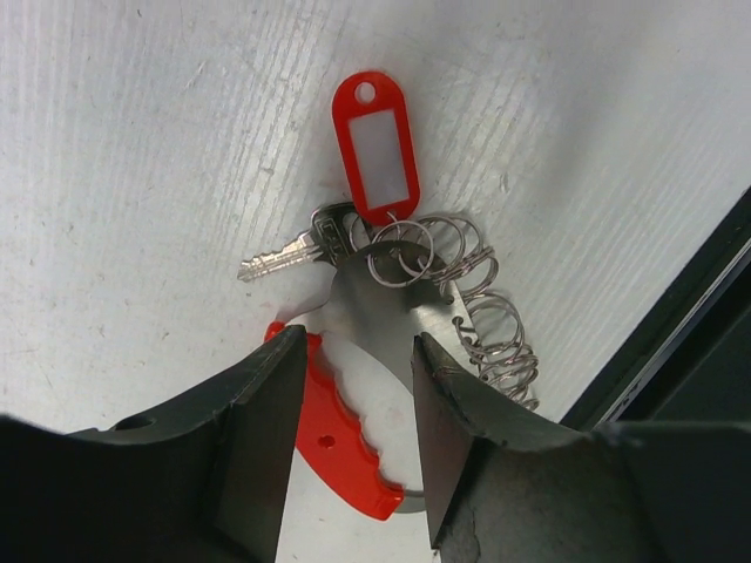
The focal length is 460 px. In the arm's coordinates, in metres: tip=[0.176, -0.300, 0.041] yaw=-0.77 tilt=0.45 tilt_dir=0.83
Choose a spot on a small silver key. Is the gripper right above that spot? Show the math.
Small silver key: at (324, 243)
Spot straight below the gripper: (361, 307)
Gap right in the image ≈ -0.013 m
Gap up in the image ≈ 0.025 m
Image right, in the arm's axes = (cos(yaw), sin(yaw)) = (cos(-0.77), sin(-0.77)) = (0.718, -0.696)
Image up, in the arm's axes = (-sin(yaw), cos(yaw)) = (0.696, 0.718)
Move = gap right × image right + gap up × image up = -0.013 × (0.718, -0.696) + 0.025 × (0.696, 0.718) = (0.008, 0.027) m
Target = tip + move = (0.176, -0.300) + (0.008, 0.027) = (0.184, -0.273) m
Length of the move = √(0.008² + 0.027²) = 0.028 m
Lined up (within 0.02 m)? 0.028 ≥ 0.02, so no
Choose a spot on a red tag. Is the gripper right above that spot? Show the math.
Red tag: at (369, 108)
Spot straight below the gripper: (361, 307)
Gap right in the image ≈ 0.002 m
Gap up in the image ≈ 0.069 m
Image right, in the arm's axes = (cos(yaw), sin(yaw)) = (cos(-0.77), sin(-0.77)) = (0.718, -0.696)
Image up, in the arm's axes = (-sin(yaw), cos(yaw)) = (0.696, 0.718)
Move = gap right × image right + gap up × image up = 0.002 × (0.718, -0.696) + 0.069 × (0.696, 0.718) = (0.049, 0.048) m
Target = tip + move = (0.176, -0.300) + (0.049, 0.048) = (0.225, -0.252) m
Length of the move = √(0.049² + 0.048²) = 0.069 m
Lined up (within 0.02 m)? 0.069 ≥ 0.02, so no
